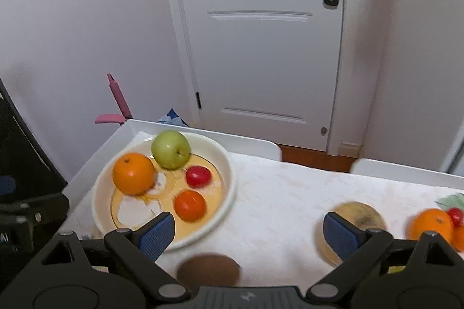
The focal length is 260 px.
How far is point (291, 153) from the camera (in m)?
1.503
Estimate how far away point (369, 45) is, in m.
0.984
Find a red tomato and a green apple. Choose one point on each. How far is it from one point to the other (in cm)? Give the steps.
Red tomato: pixel (198, 176), depth ≈ 34.2 cm
Green apple: pixel (171, 151), depth ≈ 35.5 cm
Gap across the image ≈ 5.3 cm
Depth gap = 35.5 - 34.2 = 1.3 cm
Distance = sqrt(gap across the image^2 + depth gap^2) = sqrt(5.3^2 + 1.3^2) = 5.5 cm
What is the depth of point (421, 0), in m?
0.464
